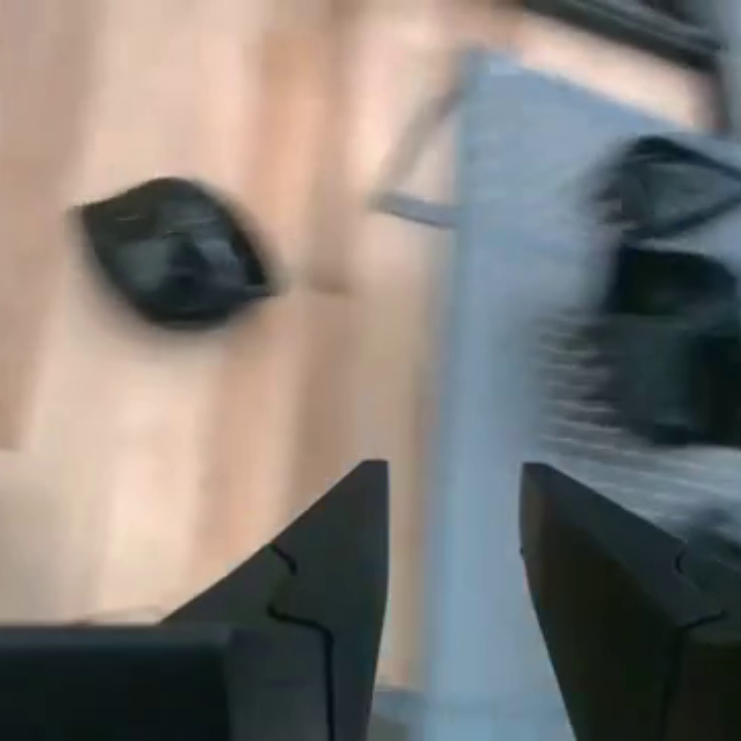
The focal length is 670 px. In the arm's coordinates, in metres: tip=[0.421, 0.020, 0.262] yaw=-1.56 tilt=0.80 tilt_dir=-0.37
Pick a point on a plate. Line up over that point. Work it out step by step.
Plate: pixel (169, 248)
Spot straight below the gripper: (227, 582)
Gap right in the picture ≈ -0.049 m
Gap up in the picture ≈ 0.169 m
Picture right, in the arm's axes = (cos(yaw), sin(yaw)) = (cos(-1.56), sin(-1.56)) = (0.011, -1.000)
Picture up, in the arm's axes = (-sin(yaw), cos(yaw)) = (1.000, 0.011)
Move = gap right × picture right + gap up × picture up = -0.049 × (0.011, -1.000) + 0.169 × (1.000, 0.011) = (0.168, 0.051) m
Goal = tip + move = (0.421, 0.020) + (0.168, 0.051) = (0.589, 0.071) m
Distance to move = √(0.168² + 0.051²) = 0.176 m
Lined up to begin with (within 0.02 m)? 0.176 ≥ 0.02, so no
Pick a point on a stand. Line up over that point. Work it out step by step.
Stand: pixel (556, 270)
Spot straight below the gripper: (227, 582)
Gap right in the picture ≈ 0.113 m
Gap up in the picture ≈ 0.128 m
Picture right, in the arm's axes = (cos(yaw), sin(yaw)) = (cos(-1.56), sin(-1.56)) = (0.011, -1.000)
Picture up, in the arm's axes = (-sin(yaw), cos(yaw)) = (1.000, 0.011)
Move = gap right × picture right + gap up × picture up = 0.113 × (0.011, -1.000) + 0.128 × (1.000, 0.011) = (0.129, -0.112) m
Goal = tip + move = (0.421, 0.020) + (0.129, -0.112) = (0.550, -0.092) m
Distance to move = √(0.129² + (-0.112)²) = 0.171 m
Lined up to begin with (within 0.02 m)? 0.171 ≥ 0.02, so no
